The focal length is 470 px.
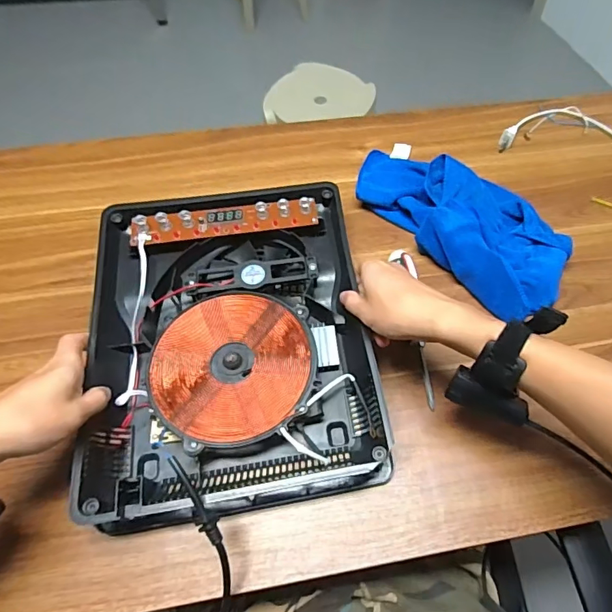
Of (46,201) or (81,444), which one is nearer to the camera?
(81,444)

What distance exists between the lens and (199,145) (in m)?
0.71

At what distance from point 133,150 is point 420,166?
40.7 centimetres

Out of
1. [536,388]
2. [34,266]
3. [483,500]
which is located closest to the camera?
[536,388]

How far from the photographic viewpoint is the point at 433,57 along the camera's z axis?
2361mm

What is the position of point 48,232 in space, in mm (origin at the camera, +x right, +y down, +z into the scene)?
(-318, -93, 637)

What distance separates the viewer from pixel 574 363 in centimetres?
32.4

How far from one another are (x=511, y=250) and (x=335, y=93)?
828 mm

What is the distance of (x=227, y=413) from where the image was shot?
44.5 cm

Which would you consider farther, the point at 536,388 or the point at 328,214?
the point at 328,214

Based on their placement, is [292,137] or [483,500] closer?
[483,500]

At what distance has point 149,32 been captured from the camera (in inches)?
87.28

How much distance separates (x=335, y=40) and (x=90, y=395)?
8.078ft

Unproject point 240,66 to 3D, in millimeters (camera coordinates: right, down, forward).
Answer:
(-300, -1179, 2373)

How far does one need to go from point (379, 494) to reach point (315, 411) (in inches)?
3.99

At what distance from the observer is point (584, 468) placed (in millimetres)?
431

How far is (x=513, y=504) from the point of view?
16.79 inches

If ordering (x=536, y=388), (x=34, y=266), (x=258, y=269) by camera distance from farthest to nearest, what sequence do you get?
(x=34, y=266) → (x=258, y=269) → (x=536, y=388)

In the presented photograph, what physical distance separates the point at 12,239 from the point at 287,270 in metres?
0.35

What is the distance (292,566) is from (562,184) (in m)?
0.58

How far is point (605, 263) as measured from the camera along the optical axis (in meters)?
0.56

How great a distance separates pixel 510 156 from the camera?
0.65 meters

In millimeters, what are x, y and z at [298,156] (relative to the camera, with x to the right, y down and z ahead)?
(-5, -216, 687)
